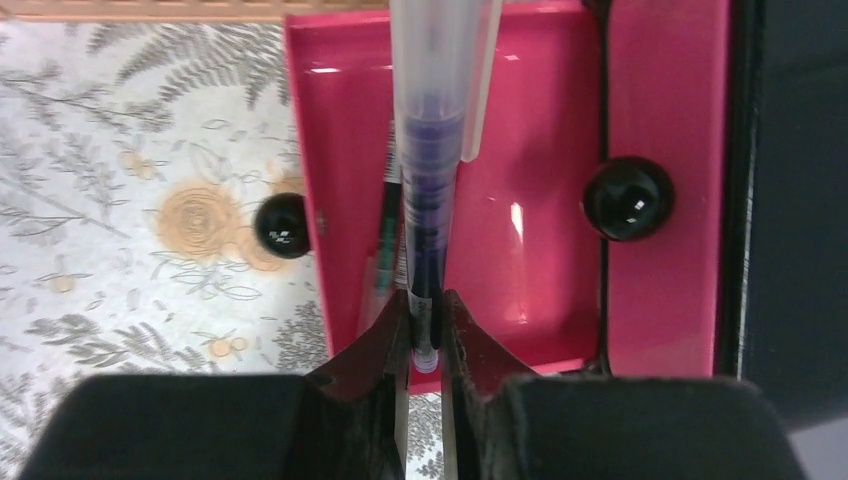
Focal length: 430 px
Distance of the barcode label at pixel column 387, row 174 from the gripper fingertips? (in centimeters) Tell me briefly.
roughly 8.6 centimeters
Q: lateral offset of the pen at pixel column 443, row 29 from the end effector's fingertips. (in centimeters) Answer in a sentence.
I'd say 0.3 centimeters right.
